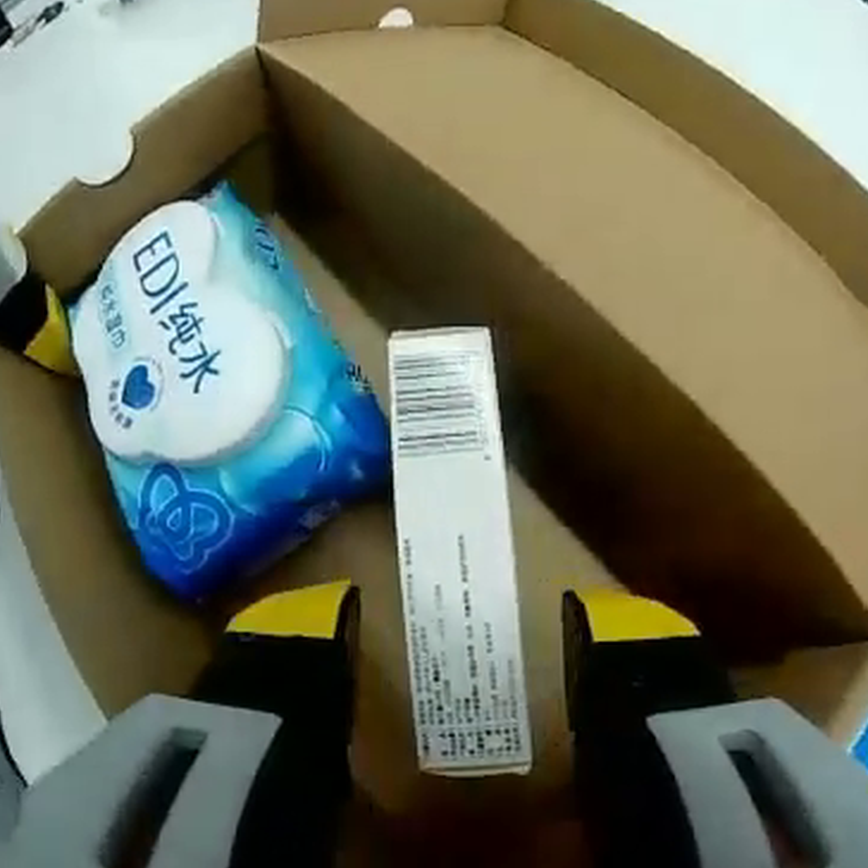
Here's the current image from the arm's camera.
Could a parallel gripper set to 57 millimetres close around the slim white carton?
yes
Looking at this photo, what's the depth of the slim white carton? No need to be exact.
roughly 112 millimetres
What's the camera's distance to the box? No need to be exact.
roughly 125 millimetres
